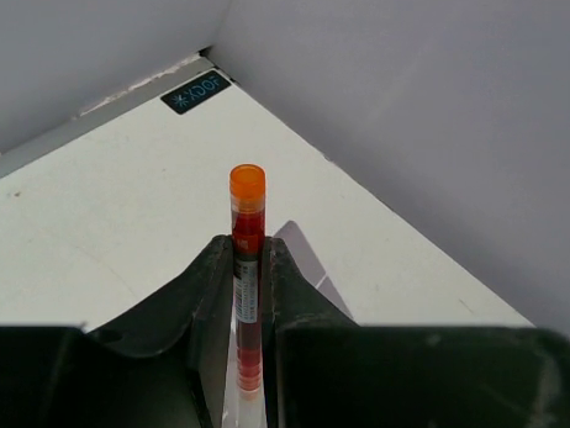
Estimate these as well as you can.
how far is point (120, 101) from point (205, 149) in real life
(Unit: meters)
0.112
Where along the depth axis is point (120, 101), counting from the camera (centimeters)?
53.9
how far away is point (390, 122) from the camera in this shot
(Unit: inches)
24.3
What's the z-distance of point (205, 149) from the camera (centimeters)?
54.5
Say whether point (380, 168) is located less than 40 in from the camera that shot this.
Yes
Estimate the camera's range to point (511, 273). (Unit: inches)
25.4
